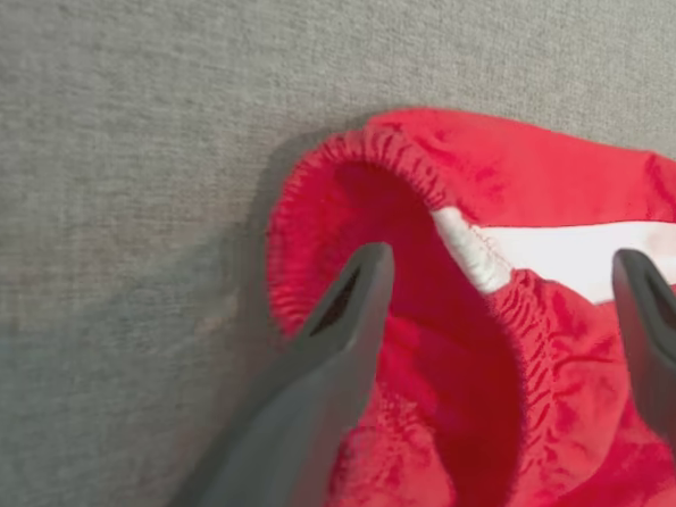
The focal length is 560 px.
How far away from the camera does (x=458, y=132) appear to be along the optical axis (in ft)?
0.488

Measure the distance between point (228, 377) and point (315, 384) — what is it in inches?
2.34

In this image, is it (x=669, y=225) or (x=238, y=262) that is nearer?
(x=238, y=262)

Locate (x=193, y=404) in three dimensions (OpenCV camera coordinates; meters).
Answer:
(-0.030, 0.032, 0.131)

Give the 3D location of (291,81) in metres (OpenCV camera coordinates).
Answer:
(-0.010, -0.039, 0.130)

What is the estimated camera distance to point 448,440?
0.135 m

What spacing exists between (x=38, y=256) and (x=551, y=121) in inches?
6.09

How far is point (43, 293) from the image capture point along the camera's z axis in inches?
4.38

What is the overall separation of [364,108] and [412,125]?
13 mm

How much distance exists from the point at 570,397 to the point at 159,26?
12.9 centimetres

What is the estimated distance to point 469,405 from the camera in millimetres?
135

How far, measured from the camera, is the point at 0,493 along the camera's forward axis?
11.4cm

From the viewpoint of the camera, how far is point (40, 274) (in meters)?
0.111

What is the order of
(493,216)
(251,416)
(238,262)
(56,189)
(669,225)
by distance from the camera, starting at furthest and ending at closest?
(669,225), (493,216), (238,262), (56,189), (251,416)

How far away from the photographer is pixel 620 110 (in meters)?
0.215

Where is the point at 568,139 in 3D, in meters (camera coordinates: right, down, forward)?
(0.081, -0.041, 0.184)

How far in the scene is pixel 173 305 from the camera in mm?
124

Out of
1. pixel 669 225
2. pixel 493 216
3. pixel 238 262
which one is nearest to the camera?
pixel 238 262

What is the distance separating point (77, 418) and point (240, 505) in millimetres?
64

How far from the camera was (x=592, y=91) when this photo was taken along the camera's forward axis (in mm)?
200

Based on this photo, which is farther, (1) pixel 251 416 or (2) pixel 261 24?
(2) pixel 261 24

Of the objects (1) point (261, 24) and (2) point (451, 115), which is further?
(2) point (451, 115)

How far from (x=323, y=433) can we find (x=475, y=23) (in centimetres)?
13.0
